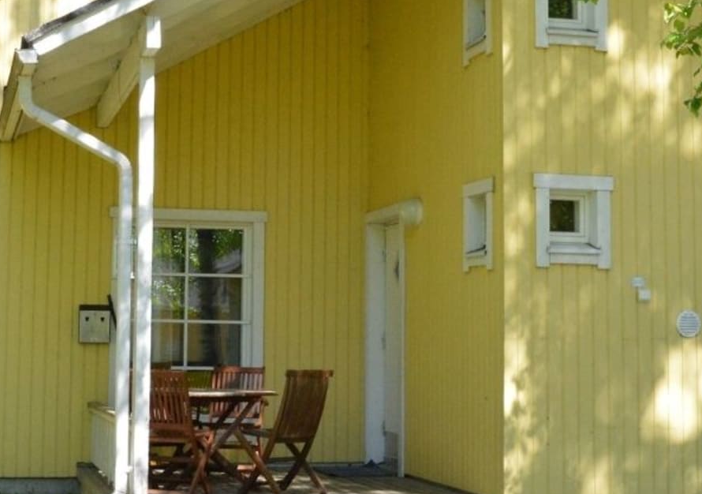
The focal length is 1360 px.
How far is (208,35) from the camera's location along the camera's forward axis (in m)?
12.2

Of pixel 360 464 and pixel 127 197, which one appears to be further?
pixel 360 464

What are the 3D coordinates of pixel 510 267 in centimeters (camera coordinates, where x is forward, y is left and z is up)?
(983, -113, -14)

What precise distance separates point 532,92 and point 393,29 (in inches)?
113

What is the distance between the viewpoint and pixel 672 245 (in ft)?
34.2

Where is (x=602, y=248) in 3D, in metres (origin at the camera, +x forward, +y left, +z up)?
(10.12, -1.83, -0.01)

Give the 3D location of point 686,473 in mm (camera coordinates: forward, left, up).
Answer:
(10269, -2453, -1659)

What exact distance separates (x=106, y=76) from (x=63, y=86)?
528 mm

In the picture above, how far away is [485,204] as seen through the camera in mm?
10416

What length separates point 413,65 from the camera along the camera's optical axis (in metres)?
12.0

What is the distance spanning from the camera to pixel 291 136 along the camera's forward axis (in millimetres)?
12981

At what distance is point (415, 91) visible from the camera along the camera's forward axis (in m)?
11.9

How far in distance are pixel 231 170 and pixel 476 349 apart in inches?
140

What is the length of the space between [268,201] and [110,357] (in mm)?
2123

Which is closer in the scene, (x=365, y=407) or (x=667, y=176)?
(x=667, y=176)

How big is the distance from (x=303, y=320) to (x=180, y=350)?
1.18 metres

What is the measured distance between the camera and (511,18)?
9.98 meters

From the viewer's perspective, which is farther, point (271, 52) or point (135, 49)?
point (271, 52)

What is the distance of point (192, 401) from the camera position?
10.8m

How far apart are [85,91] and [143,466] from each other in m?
3.90

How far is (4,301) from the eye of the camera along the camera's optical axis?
1191 centimetres
